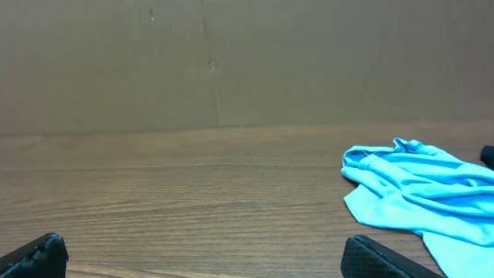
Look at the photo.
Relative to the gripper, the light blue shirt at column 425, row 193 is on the right.
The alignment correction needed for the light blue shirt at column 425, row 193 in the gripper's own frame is 26.1 cm right and 13.0 cm down.
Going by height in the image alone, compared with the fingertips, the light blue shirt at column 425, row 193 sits higher.
